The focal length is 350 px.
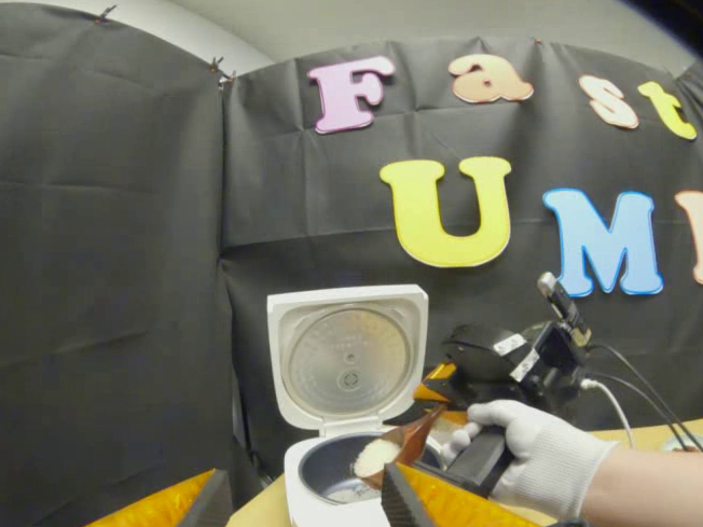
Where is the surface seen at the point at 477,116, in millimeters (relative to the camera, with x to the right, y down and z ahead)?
(388, -513, 907)

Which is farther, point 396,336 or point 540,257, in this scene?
point 540,257

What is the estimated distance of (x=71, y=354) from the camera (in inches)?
20.69

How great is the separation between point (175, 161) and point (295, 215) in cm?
42.4

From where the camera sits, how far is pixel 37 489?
0.317m

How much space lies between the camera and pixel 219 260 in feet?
3.447

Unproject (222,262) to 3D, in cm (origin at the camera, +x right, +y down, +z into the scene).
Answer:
(-41.4, -1.2, 105.8)

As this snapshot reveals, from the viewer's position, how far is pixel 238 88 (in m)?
1.177

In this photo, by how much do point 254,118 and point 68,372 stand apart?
3.597 ft

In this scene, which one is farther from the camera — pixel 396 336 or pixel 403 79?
pixel 403 79

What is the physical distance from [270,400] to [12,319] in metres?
0.816

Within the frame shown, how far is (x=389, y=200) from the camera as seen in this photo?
0.962 metres

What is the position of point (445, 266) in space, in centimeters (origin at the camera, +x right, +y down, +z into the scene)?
(24.9, 0.4, 88.7)

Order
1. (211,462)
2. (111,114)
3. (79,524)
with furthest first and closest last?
(211,462), (111,114), (79,524)

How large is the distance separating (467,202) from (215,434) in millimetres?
1060

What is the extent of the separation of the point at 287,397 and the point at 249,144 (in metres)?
0.979

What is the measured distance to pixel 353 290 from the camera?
0.514m

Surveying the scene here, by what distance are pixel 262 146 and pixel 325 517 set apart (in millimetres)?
1172

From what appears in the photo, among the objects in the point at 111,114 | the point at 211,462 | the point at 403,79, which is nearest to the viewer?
the point at 111,114

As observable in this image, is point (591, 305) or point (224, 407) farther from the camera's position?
point (224, 407)

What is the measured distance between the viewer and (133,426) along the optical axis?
613 millimetres

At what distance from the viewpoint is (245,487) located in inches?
35.71

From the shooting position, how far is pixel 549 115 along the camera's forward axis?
82.3 cm
